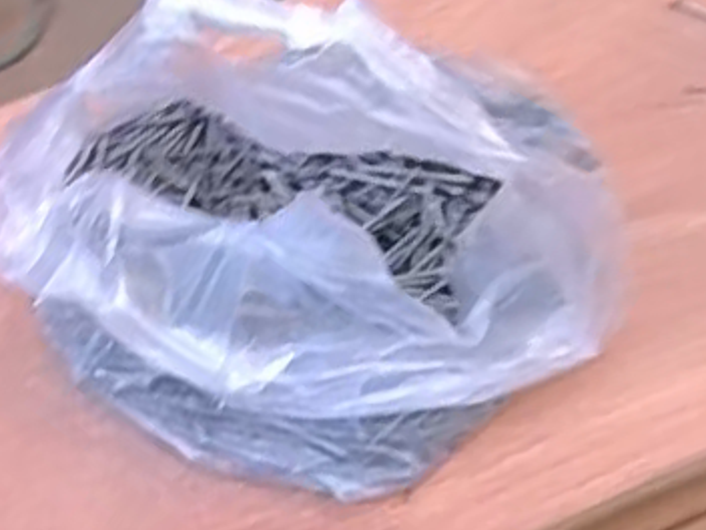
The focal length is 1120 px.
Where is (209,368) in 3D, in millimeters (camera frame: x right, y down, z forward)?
(-57, 41, 444)

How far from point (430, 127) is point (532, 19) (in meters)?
0.234

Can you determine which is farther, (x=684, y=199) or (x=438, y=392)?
(x=684, y=199)

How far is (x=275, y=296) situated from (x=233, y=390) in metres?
0.041

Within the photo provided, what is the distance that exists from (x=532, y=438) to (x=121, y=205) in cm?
20.3

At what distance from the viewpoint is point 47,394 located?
19.76 inches

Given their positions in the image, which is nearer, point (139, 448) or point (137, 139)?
point (139, 448)

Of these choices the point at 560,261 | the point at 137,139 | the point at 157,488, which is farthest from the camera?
the point at 137,139

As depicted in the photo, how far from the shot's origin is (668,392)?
1.675 feet

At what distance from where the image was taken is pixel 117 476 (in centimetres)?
48.7

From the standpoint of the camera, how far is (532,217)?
1.381 feet

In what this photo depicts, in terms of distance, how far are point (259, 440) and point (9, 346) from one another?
128 millimetres

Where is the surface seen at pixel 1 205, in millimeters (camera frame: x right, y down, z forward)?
(-150, -25, 465)

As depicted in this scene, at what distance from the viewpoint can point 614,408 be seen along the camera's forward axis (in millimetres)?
508

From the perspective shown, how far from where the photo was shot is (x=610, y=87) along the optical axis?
0.573 meters

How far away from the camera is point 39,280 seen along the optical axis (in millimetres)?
446

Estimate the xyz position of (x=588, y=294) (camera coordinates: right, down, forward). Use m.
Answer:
(0.091, 0.011, 0.454)

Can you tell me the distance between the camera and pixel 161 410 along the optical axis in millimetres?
486

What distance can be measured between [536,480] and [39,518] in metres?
0.215

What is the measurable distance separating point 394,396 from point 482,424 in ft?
0.201

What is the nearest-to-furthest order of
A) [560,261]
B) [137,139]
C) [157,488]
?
[560,261]
[157,488]
[137,139]

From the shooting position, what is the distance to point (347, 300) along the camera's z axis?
0.449 meters

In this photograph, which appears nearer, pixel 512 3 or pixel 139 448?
pixel 139 448
